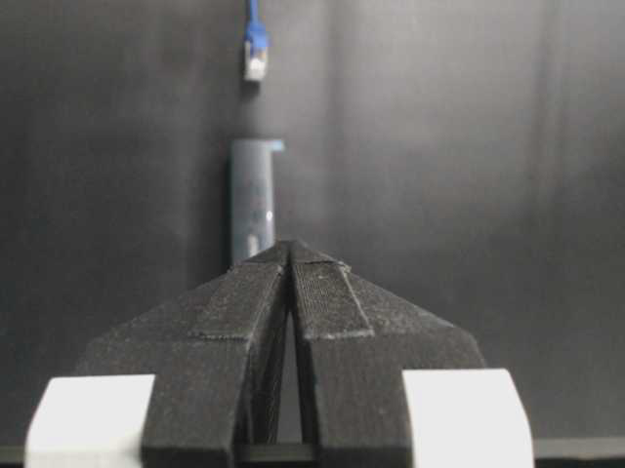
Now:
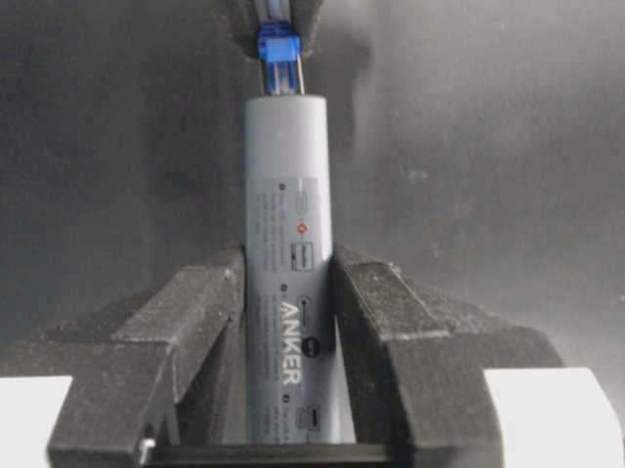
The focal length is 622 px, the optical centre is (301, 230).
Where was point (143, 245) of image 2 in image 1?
[165, 196]
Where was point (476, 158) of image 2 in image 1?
[389, 167]
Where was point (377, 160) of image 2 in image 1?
[326, 161]
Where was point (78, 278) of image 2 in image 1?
[117, 214]
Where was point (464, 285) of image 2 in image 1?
[378, 246]
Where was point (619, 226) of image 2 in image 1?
[480, 218]
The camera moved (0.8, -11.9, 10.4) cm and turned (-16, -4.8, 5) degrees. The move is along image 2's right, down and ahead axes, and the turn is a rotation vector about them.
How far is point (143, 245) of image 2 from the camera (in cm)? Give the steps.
Match in image 1: (165, 196)
Lens distortion: small
Corrected for the turn = (165, 196) rotated by (16, 4.8, -5) degrees = (203, 27)
Parallax in y = 27 − 245 = -218 px
Pixels from centre = 27 − 230 = -203 px
Depth = (focal length × move down − pixels from centre × move ahead) ÷ parallax = (622 × (-11.9) − (-203) × 10.4) ÷ (-218) = (-7401.8 − (-2111.2)) ÷ (-218) = -5290.6 ÷ (-218) = 24.3 cm
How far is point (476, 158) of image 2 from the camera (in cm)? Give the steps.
Match in image 1: (389, 167)
Lens distortion: small
Corrected for the turn = (389, 167) rotated by (16, 4.8, -5) degrees = (437, -32)
Parallax in y = -32 − 158 = -190 px
Pixels from centre = -32 − 230 = -262 px
Depth = (focal length × move down − pixels from centre × move ahead) ÷ parallax = (622 × (-11.9) − (-262) × 10.4) ÷ (-190) = (-7401.8 − (-2724.8)) ÷ (-190) = -4677 ÷ (-190) = 24.6 cm
